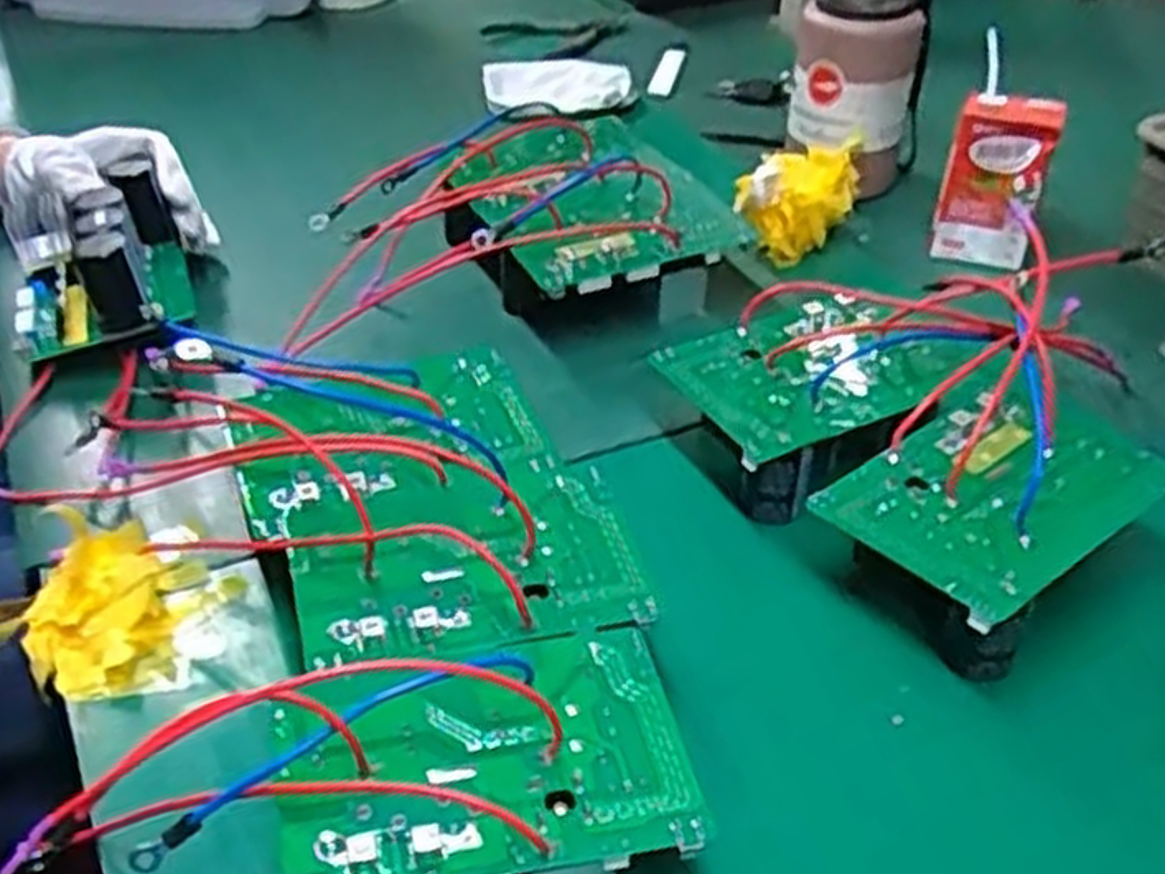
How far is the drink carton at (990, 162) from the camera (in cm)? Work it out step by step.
Opposite edges: (997, 30), (931, 257)
Physical size ≈ 16.4 cm
Apparent size = √((997 - 931)² + (257 - 30)²) = 236 px
Focal length ≈ 1200 px
Depth = focal length · physical size / apparent size = 1200 · 16.4 / 236 = 83.4 cm
